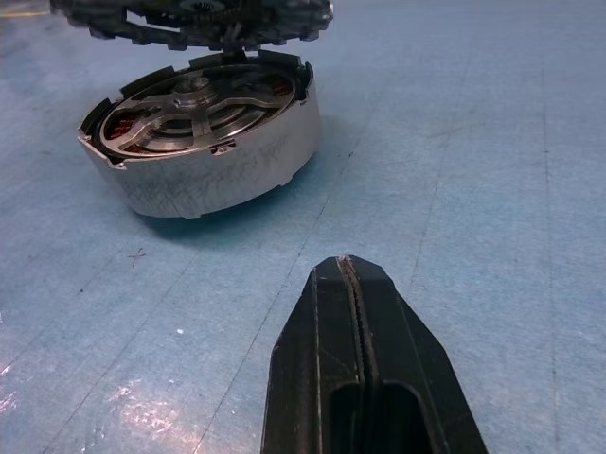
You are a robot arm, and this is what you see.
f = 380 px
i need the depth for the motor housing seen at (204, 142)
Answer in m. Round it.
about 0.13 m
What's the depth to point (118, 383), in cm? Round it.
about 11 cm
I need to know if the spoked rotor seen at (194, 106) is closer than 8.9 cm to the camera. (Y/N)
N
